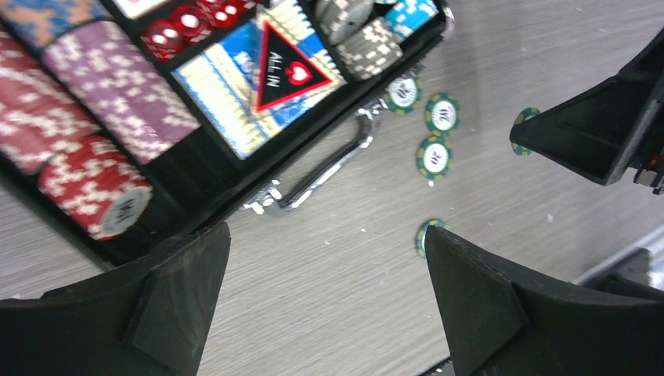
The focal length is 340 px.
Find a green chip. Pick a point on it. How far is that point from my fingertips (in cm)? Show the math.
Where the fingertips would meet: pixel (324, 230), depth ~ 14.9 cm
Green chip: pixel (443, 110), depth ~ 30.8 cm
Forward = object depth - fingertip depth = 30.8 - 14.9 = 15.9 cm
Right of the fingertips ~ 10.5 cm
Down from the fingertips ~ -9.0 cm
Distance = sqrt(forward**2 + right**2 + down**2) = sqrt(15.9**2 + 10.5**2 + (-9.0)**2) = 21.1 cm
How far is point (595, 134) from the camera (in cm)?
21.0
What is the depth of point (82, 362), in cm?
6.3
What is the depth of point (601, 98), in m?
0.20
